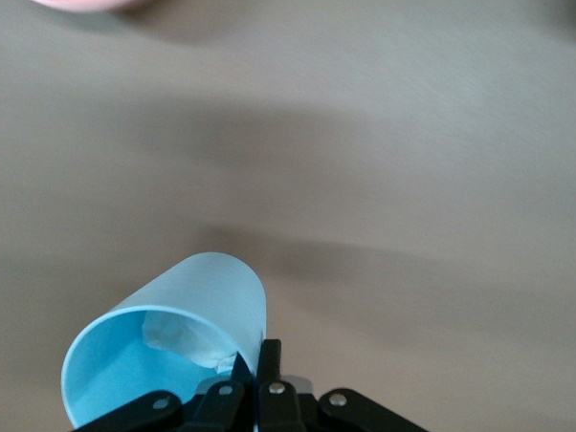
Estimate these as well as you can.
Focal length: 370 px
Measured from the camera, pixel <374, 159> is twenty-four centimetres away.
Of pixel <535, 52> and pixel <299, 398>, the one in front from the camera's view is pixel <299, 398>.
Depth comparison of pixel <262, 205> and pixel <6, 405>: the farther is pixel <6, 405>.
